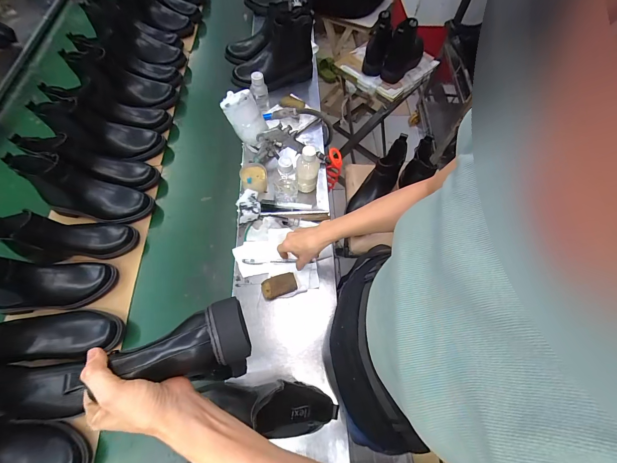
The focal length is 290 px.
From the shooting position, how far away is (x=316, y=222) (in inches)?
27.63

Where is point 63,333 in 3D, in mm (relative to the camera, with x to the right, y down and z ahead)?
(-470, 194, 550)

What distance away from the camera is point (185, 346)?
30.6cm

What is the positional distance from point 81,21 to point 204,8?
1.487 ft

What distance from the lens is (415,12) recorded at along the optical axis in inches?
62.90

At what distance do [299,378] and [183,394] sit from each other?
0.320 m

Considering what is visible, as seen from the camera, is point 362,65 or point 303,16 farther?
point 362,65

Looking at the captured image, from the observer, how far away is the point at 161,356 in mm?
297

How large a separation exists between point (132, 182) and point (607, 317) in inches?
33.47

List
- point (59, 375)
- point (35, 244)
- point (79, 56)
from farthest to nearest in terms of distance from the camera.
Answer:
1. point (79, 56)
2. point (35, 244)
3. point (59, 375)

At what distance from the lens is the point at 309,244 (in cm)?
55.5

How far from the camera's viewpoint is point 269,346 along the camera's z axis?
58.8cm

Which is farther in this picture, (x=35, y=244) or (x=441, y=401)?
(x=35, y=244)

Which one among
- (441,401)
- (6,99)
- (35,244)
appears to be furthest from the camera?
(6,99)

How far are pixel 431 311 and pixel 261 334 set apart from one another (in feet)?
1.414

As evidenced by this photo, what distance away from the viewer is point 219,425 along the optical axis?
287 mm

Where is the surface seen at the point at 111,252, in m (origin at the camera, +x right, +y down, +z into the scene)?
(-0.454, 0.048, 0.664)

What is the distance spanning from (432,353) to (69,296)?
0.710 meters

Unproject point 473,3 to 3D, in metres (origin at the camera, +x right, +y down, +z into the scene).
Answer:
(0.714, -0.988, 1.249)

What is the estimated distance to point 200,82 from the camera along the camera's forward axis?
995mm

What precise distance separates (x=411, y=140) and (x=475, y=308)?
1.832m

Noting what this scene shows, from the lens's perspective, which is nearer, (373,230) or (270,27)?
(373,230)

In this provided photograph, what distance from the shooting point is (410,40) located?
1.047 meters
